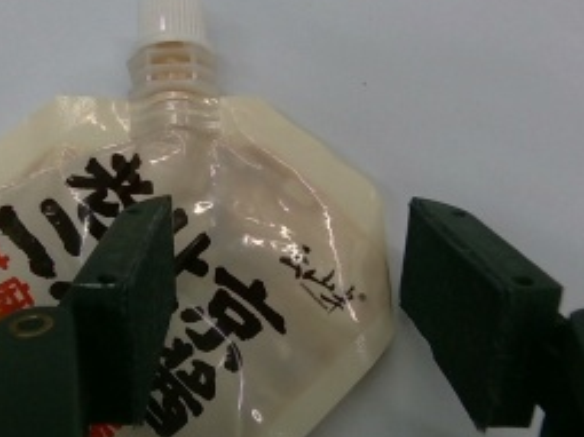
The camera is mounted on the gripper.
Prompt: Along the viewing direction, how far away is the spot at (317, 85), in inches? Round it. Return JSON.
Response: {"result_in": 5}

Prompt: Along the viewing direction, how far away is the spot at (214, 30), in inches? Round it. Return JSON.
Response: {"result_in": 5}

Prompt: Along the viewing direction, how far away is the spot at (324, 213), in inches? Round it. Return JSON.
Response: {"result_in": 5}

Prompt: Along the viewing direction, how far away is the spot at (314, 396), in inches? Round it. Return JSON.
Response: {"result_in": 4}

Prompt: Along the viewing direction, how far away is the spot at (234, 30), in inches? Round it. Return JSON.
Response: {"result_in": 5}

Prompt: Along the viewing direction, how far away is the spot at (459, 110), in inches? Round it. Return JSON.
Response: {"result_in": 5}

